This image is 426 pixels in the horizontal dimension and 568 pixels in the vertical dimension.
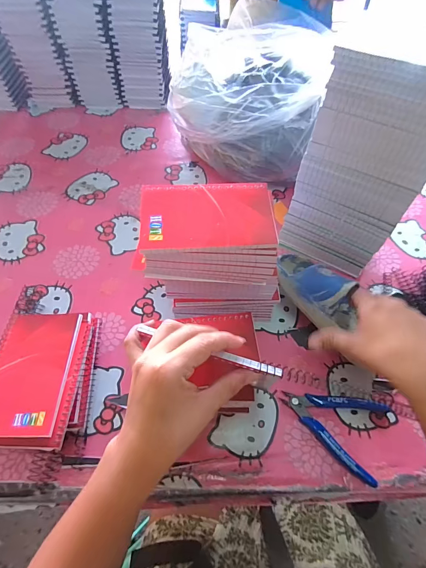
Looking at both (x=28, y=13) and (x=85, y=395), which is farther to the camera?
(x=28, y=13)

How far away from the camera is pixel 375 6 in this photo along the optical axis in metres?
1.465

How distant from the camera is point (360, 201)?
39.4 cm

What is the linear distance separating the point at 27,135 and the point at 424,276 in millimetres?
771

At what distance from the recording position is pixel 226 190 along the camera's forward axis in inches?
13.44

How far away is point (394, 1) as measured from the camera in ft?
4.804

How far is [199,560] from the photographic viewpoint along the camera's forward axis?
1.342 feet

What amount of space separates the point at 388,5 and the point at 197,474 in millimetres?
2011

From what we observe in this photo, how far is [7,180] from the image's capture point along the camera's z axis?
1.955 feet

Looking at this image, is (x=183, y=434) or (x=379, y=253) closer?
(x=183, y=434)

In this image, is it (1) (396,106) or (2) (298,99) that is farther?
(2) (298,99)

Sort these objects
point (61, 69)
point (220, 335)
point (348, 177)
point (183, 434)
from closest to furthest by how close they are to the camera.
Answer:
point (183, 434)
point (220, 335)
point (348, 177)
point (61, 69)

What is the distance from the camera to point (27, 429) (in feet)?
1.070

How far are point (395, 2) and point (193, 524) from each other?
6.821 feet

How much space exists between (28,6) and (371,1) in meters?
1.585

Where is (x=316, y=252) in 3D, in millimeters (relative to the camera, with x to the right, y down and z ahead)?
(156, -47, 495)

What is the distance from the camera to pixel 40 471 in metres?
0.342

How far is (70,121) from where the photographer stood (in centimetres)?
70.1

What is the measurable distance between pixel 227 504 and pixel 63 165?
0.634 m

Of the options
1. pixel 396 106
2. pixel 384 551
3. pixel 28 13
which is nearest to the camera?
pixel 396 106

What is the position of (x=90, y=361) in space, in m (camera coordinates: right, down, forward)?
(-0.147, 0.092, 0.399)

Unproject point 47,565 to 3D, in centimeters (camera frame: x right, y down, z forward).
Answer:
(-13.0, 22.1, 26.6)

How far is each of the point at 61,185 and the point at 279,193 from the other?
1.288ft
